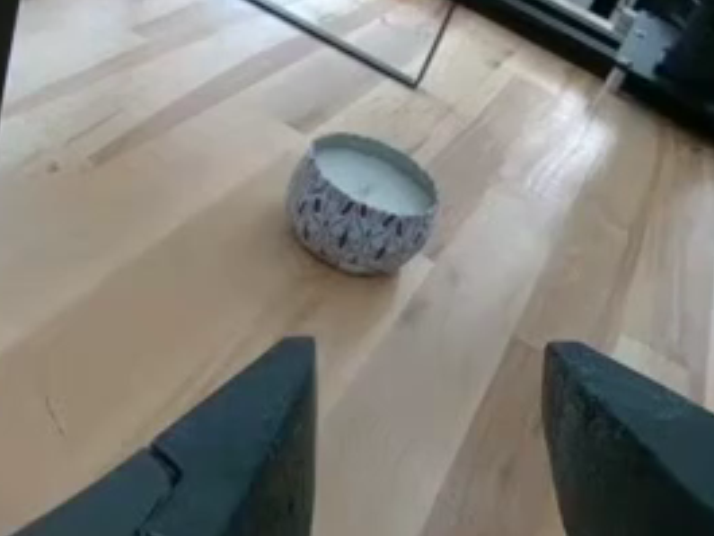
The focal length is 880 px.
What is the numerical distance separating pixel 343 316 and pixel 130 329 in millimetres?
85

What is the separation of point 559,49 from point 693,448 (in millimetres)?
700

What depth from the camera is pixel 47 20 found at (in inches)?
17.08

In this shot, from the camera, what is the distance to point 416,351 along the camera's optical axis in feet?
1.112

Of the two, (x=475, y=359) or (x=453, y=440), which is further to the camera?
(x=475, y=359)

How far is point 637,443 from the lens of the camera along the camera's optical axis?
7.9 cm

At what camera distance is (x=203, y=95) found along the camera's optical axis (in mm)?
435

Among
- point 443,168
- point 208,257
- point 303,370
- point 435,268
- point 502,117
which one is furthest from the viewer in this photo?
point 502,117

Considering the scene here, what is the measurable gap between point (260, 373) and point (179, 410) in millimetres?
186

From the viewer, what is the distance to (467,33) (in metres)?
0.680

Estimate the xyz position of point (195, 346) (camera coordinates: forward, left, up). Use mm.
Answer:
(296, 55, -26)

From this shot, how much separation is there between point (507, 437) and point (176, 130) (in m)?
0.202

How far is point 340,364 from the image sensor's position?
12.46 inches

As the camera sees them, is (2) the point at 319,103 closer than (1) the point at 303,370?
No

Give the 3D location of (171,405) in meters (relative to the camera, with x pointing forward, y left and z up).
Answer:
(0.272, 0.058, -0.042)

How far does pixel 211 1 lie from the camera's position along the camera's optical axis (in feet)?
1.748

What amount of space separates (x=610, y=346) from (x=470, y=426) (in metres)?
0.111

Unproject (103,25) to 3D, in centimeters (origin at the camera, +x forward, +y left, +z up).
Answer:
(45.2, 13.2, 12.7)

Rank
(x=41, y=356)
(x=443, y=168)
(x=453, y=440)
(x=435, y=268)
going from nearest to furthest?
1. (x=41, y=356)
2. (x=453, y=440)
3. (x=435, y=268)
4. (x=443, y=168)

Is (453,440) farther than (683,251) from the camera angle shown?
No

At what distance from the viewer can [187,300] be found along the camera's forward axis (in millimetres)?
313

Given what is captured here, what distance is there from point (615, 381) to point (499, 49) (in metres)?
0.614

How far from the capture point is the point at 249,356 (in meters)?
0.302
